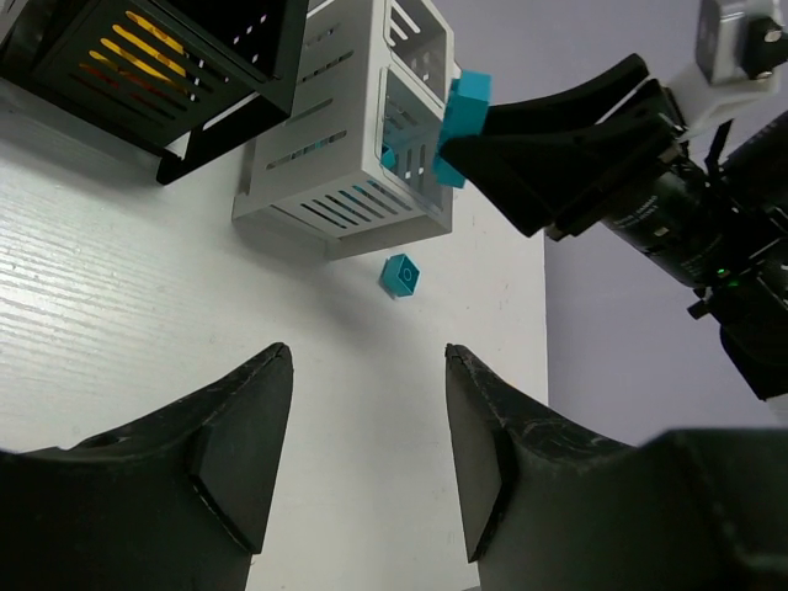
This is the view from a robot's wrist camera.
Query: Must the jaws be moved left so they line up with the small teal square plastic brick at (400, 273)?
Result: no
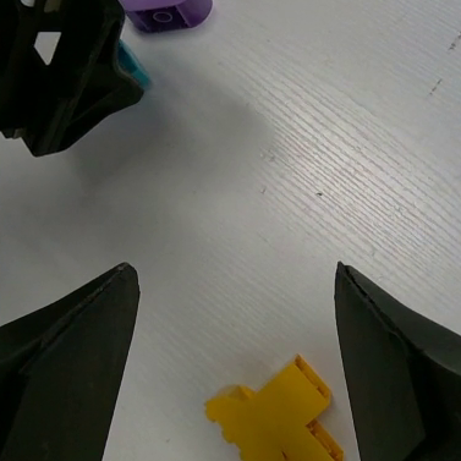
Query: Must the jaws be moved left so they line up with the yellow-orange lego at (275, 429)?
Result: no
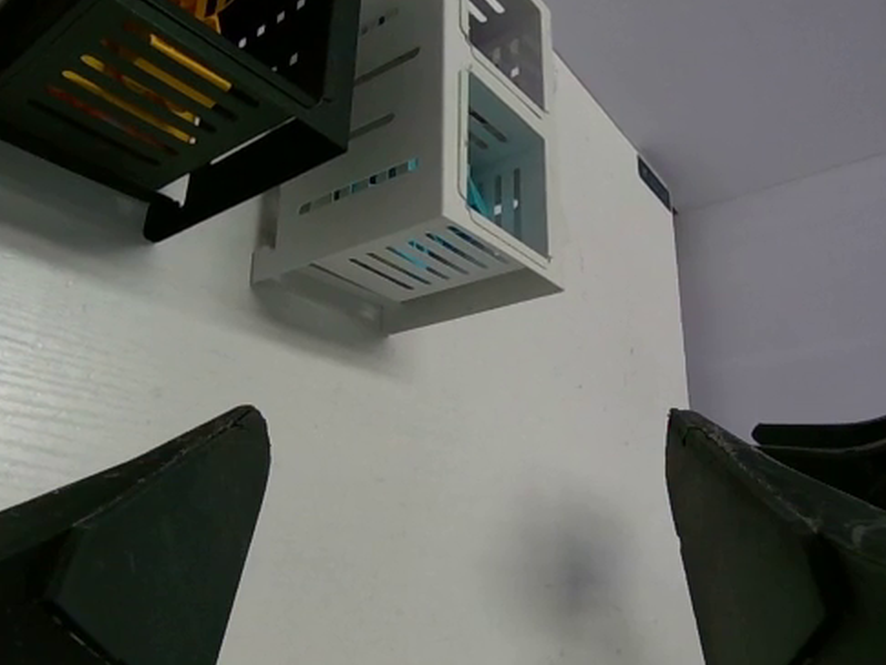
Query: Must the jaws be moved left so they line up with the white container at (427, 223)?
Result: yes
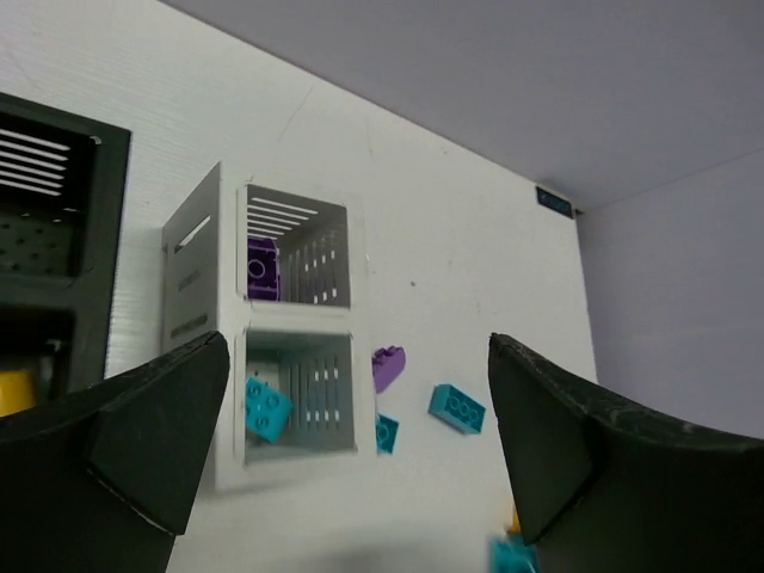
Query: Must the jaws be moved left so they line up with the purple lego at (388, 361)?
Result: no
